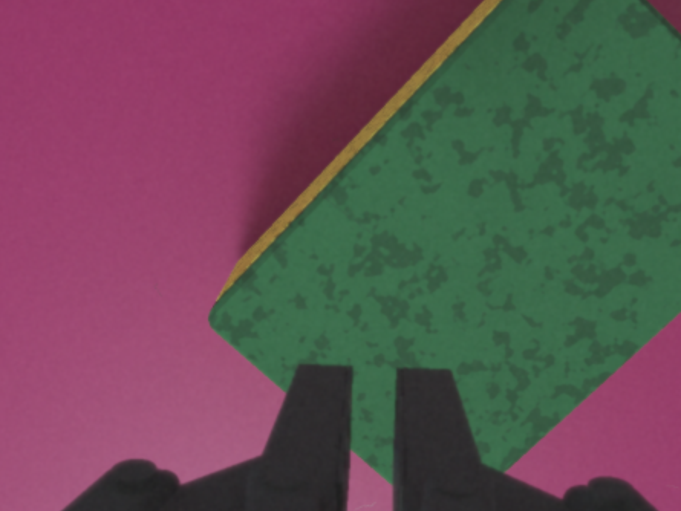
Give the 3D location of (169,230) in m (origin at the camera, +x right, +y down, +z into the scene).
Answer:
(-0.036, -0.005, 0.225)

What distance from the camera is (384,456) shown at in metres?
0.20

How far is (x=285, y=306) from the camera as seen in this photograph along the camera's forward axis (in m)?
0.19

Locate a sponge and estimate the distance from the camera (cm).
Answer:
(518,211), 18.6 cm

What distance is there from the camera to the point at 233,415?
0.24 meters

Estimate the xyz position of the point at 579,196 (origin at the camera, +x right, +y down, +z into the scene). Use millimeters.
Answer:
(41, -10, 184)

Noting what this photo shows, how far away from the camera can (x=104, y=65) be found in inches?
8.51

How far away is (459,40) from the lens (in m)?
0.19

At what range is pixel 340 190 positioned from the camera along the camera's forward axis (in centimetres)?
18.7

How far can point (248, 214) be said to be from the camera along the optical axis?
0.732 feet

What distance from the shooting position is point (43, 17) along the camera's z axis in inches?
8.44
